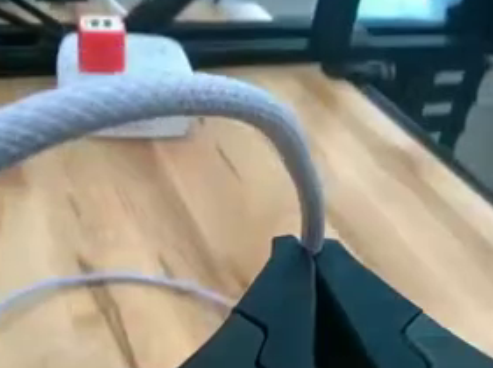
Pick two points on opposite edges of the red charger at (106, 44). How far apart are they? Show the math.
Real span ~ 3.3 cm
Opposite edges: (78, 44), (125, 44)
Span in the image = 125 - 78 = 47 px
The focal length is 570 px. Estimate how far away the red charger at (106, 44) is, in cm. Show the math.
Depth = focal length * real span / span in the image = 570 * 3.3 / 47 = 40.0 cm
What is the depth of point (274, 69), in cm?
58.5
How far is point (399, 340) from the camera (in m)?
0.067
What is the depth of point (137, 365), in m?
0.276
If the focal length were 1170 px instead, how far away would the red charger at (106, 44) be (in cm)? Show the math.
Depth = focal length * real span / span in the image = 1170 * 3.3 / 47 = 82.1 cm
